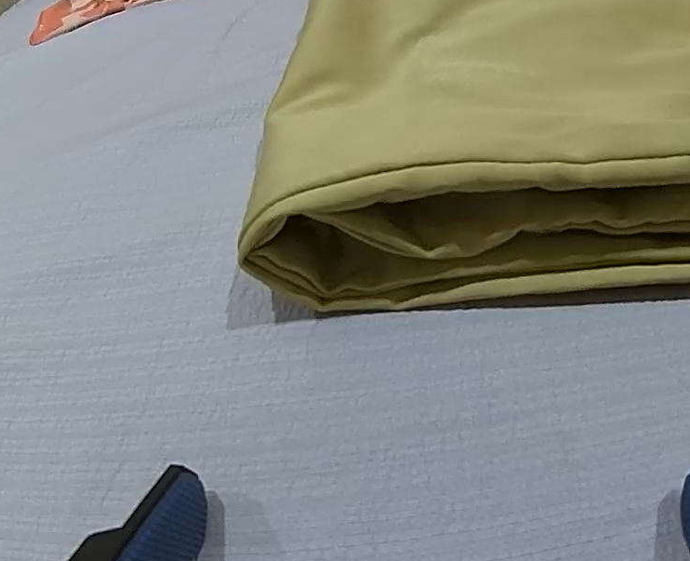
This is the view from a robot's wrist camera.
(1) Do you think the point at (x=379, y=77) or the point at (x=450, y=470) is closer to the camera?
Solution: the point at (x=450, y=470)
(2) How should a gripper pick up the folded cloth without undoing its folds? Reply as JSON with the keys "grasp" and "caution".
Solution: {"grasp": "Pinch all the layers together at the folded edge", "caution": "Lift slowly and keep it level so the layers don't slip apart"}
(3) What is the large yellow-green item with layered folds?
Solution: A folded piece of fabric
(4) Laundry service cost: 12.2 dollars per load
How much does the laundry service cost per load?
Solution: 12.2 dollars
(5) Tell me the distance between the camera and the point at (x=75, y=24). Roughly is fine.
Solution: 35 cm
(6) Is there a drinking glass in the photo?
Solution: No, there is no drinking glass in view.
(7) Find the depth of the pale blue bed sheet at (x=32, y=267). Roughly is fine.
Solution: 18 cm
